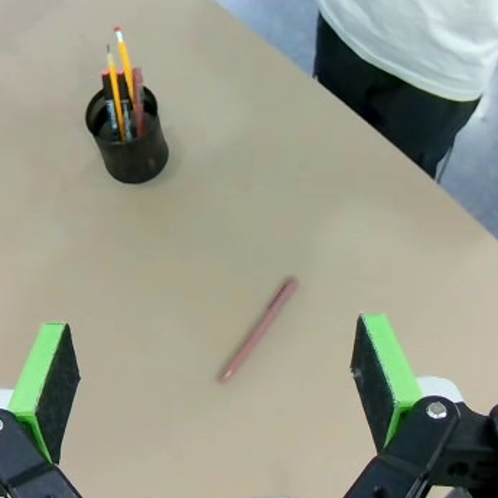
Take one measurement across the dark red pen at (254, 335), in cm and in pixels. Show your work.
Real size: about 13.8 cm
Endpoints: (222, 382), (294, 278)
Size in pixels = sqrt((294 - 222)^2 + (382 - 278)^2) = 126 px
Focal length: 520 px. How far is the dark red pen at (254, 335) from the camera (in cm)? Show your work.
Depth = focal length * real size / size in pixels = 520 * 13.8 / 126 = 57.0 cm
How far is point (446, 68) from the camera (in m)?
0.76
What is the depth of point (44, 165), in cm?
65.7
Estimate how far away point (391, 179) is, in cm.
61.8
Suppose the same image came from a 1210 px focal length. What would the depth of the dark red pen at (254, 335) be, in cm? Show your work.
Depth = focal length * real size / size in pixels = 1210 * 13.8 / 126 = 132.5 cm
